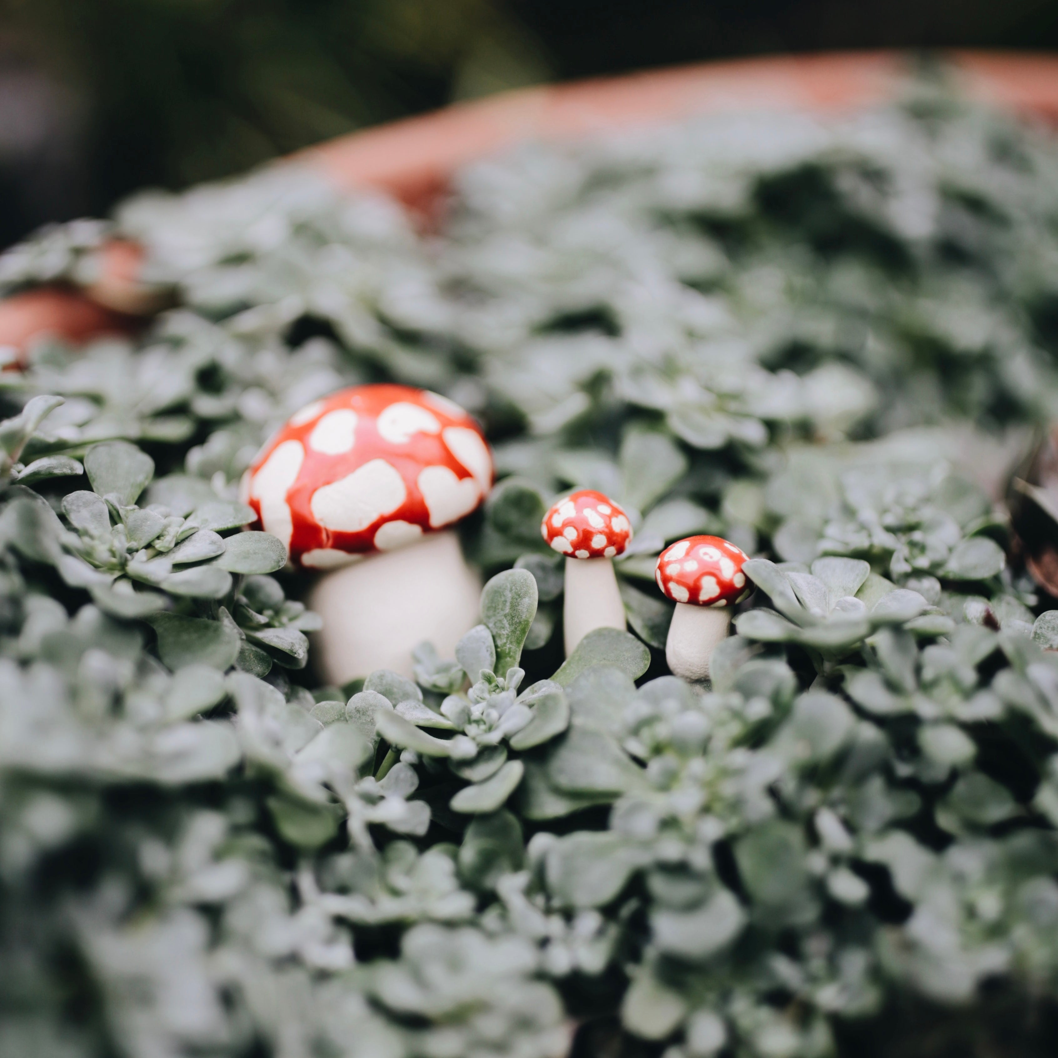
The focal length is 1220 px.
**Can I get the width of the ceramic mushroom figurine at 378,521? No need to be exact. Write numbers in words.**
three centimetres

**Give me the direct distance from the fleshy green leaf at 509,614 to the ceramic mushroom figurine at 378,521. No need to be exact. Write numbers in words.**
two centimetres

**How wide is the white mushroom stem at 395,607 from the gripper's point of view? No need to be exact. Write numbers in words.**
two centimetres

